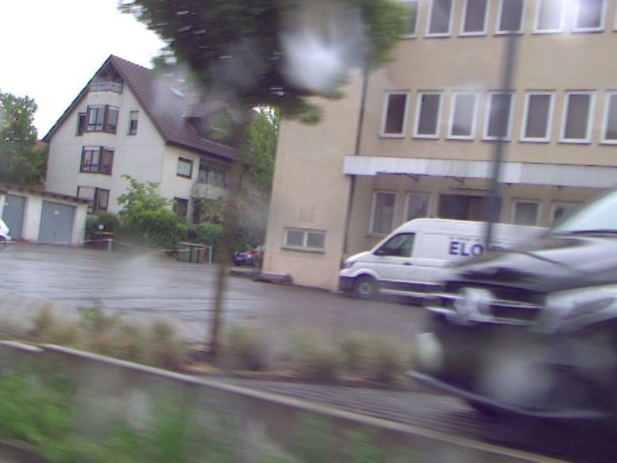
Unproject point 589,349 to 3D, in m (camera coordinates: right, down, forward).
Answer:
(1.42, 0.58, 3.94)

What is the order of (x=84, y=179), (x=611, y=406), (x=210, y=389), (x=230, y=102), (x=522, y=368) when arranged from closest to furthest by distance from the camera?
(x=611, y=406)
(x=522, y=368)
(x=210, y=389)
(x=230, y=102)
(x=84, y=179)

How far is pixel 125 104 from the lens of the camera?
178ft

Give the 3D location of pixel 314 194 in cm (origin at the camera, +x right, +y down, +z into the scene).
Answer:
(18, -121, 2712)

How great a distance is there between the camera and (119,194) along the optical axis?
5363 centimetres

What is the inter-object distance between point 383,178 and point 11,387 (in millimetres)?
22964

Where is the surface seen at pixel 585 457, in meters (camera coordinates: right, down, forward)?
(1.61, 1.26, 4.47)

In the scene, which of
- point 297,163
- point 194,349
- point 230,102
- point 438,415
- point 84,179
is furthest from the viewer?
point 84,179

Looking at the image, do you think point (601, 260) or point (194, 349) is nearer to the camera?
point (601, 260)

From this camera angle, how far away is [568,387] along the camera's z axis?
3897 mm

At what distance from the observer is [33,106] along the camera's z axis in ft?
194

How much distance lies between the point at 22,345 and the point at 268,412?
288 centimetres

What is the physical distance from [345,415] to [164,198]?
147ft

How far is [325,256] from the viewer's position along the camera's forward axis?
2661cm

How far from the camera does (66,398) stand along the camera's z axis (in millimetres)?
5431

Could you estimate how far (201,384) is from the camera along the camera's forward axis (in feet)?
18.4

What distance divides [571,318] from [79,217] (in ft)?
146

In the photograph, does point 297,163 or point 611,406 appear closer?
point 611,406

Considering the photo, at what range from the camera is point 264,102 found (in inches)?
283

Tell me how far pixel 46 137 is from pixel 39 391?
56318 millimetres

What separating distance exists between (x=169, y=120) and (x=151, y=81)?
4656 centimetres

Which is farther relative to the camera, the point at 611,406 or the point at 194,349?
the point at 194,349

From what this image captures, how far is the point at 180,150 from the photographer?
172 ft
